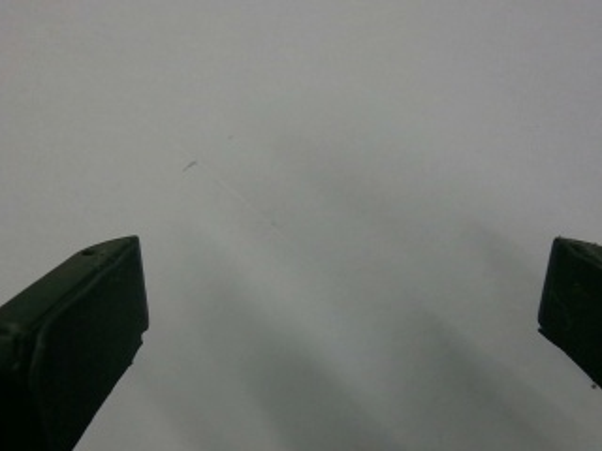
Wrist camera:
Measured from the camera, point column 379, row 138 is 15.6 centimeters away.
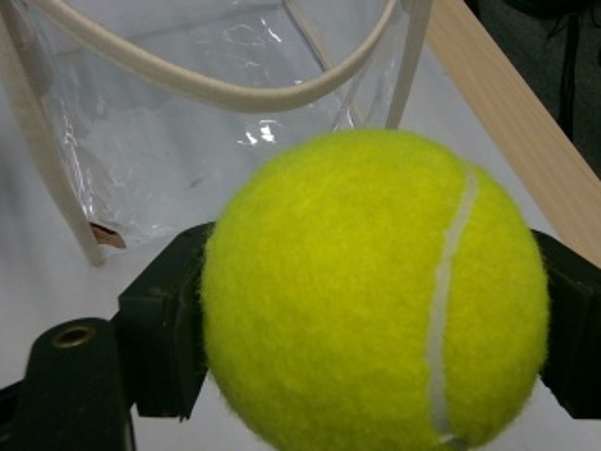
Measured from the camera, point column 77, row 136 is 35.0 centimeters away.
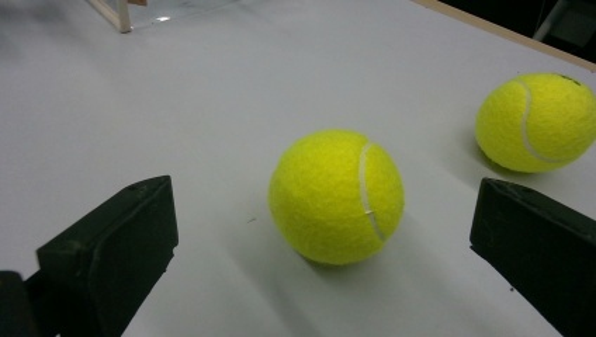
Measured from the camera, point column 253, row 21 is 35.0 centimeters away.
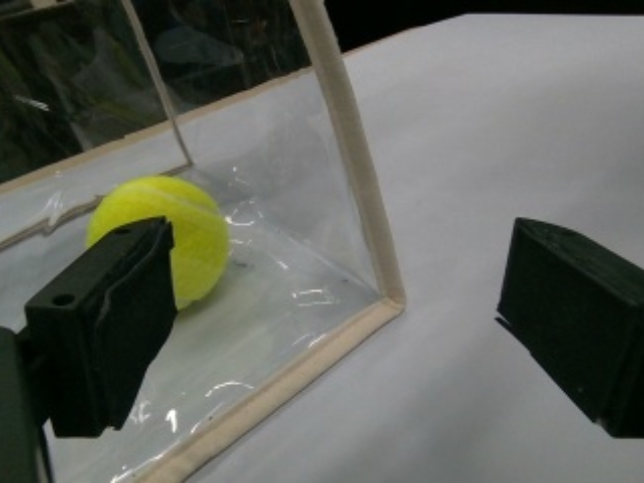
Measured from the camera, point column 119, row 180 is 36.9 centimeters away.
